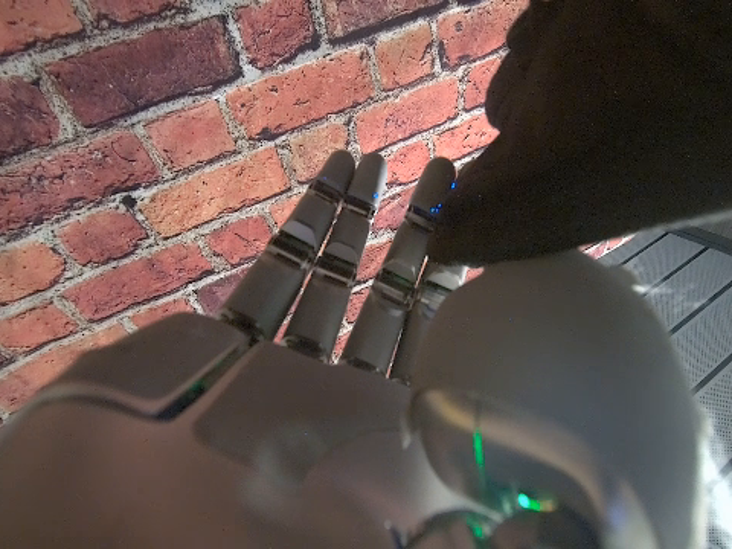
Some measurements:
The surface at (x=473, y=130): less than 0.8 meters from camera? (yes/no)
Yes.
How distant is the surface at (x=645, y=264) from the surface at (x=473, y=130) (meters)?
1.859 meters.
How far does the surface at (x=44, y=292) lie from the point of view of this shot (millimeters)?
469 millimeters.
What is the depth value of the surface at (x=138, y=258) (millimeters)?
486 millimeters.
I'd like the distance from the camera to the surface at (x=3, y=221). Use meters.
0.418 meters.
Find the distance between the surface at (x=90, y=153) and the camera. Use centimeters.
41.8 centimeters.
